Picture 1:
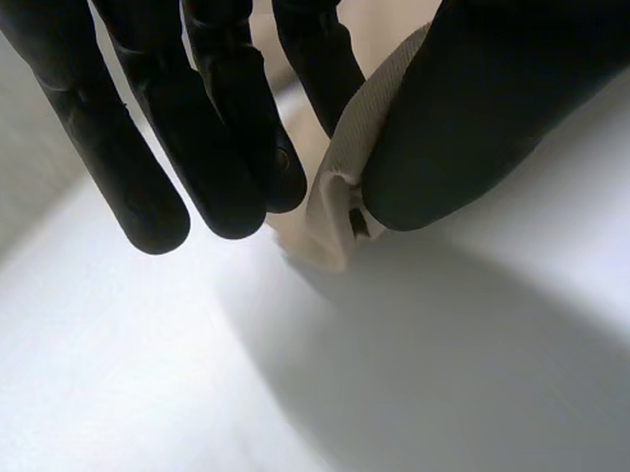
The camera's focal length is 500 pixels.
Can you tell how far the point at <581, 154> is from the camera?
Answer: Somewhere near 17.4 cm.
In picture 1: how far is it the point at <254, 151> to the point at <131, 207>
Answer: approx 4.4 cm
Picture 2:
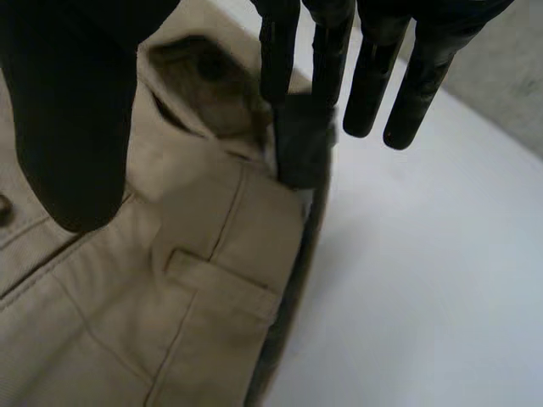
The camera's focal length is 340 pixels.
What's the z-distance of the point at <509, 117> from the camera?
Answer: The depth is 54.3 cm.
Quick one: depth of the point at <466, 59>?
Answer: It's 55.9 cm away.
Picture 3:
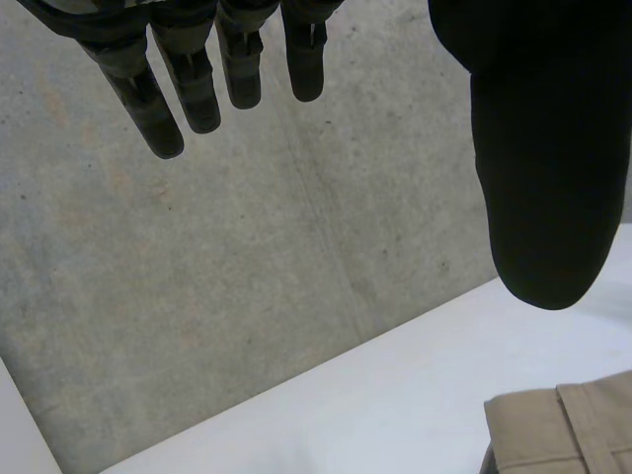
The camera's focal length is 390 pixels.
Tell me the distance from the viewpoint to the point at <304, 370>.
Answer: 74.3 cm or so.
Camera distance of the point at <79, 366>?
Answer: Roughly 64.1 cm.
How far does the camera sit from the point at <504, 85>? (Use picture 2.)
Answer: I'd estimate 53.4 cm.
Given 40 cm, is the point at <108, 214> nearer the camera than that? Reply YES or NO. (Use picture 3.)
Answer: NO
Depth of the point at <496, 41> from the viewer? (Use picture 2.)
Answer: 52.1 cm, roughly.
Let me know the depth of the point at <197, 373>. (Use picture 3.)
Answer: Around 69.2 cm.
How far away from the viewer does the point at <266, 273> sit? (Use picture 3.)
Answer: It's about 71.1 cm away.
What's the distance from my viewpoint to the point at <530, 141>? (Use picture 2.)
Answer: The depth is 53.5 cm.
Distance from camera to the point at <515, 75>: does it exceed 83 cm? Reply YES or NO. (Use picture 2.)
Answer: NO
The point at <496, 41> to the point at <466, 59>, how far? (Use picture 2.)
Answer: approx 4.7 cm
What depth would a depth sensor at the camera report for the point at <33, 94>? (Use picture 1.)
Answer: It's 60.6 cm away.
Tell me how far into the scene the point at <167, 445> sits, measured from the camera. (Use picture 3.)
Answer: I'd say 65.8 cm.
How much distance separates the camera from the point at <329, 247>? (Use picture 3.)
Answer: Estimated at 73.9 cm.
